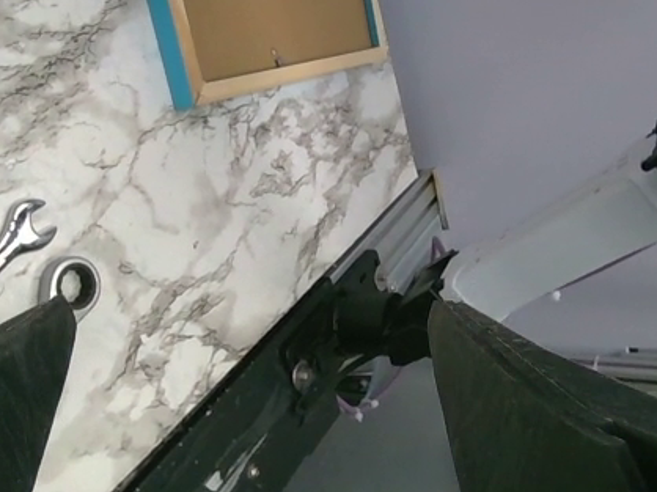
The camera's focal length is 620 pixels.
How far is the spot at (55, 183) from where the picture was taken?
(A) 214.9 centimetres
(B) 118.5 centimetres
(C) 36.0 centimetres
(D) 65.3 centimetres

(C) 36.0 centimetres

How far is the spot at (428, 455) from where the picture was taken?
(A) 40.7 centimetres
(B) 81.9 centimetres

(B) 81.9 centimetres

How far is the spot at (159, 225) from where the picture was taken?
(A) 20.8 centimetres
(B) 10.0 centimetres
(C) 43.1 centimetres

(C) 43.1 centimetres

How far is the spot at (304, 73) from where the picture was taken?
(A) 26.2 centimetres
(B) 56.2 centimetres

(B) 56.2 centimetres

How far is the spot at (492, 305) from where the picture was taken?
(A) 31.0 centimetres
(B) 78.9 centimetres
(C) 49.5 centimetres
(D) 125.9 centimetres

(C) 49.5 centimetres

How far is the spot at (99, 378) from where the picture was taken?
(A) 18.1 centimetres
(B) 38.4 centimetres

(B) 38.4 centimetres

